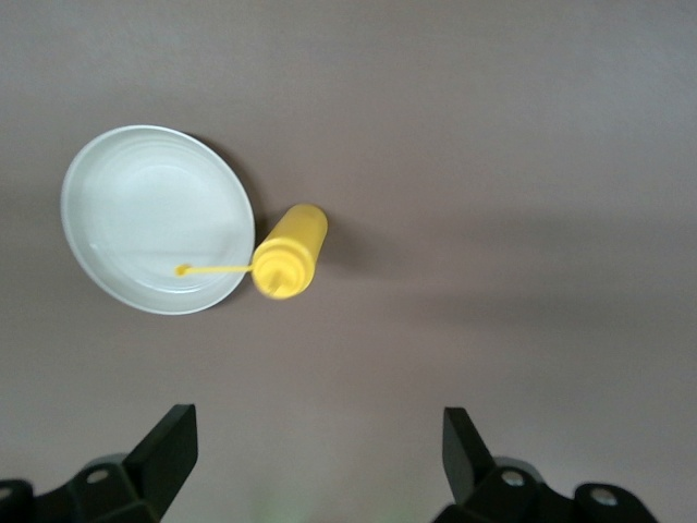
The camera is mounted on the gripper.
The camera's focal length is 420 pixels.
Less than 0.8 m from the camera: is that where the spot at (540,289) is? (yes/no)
Yes.
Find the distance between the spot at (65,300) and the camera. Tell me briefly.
Maybe 0.488 m.
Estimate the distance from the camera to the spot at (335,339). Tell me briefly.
0.489 m, roughly.
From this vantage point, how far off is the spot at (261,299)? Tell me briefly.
About 0.476 m from the camera.
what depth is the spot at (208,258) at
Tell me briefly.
0.456 m.
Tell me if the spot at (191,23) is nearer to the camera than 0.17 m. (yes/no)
No.
